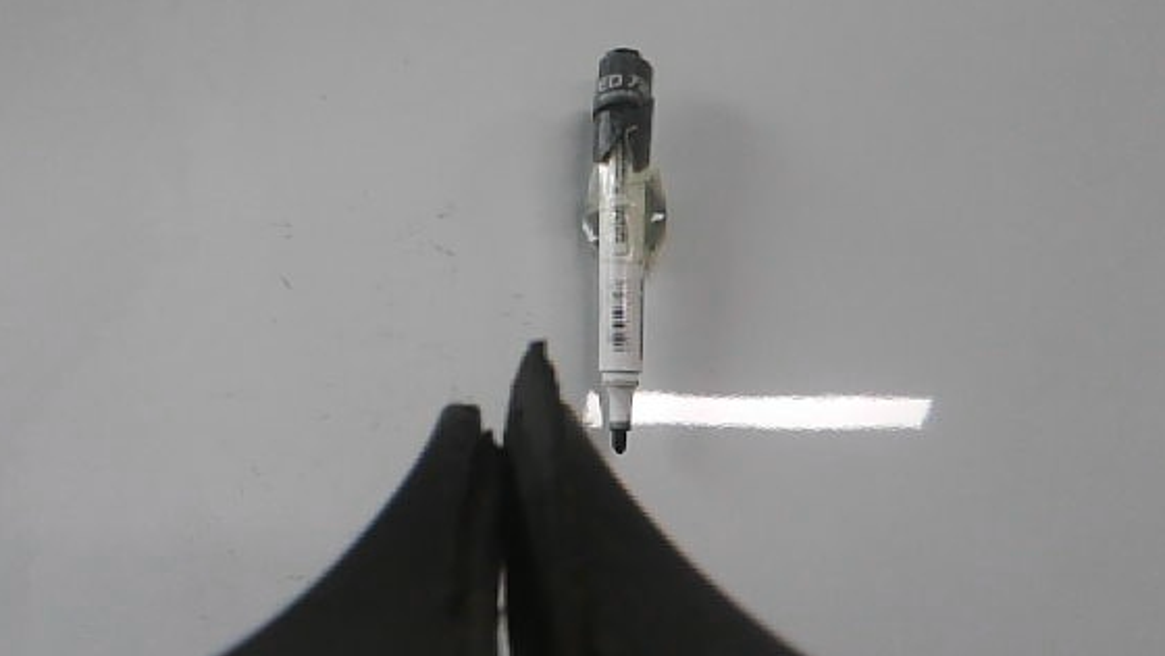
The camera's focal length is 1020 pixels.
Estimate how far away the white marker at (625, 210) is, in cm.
34.3
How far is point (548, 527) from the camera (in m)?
0.091
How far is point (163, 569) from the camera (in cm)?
33.9
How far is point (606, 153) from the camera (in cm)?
34.5
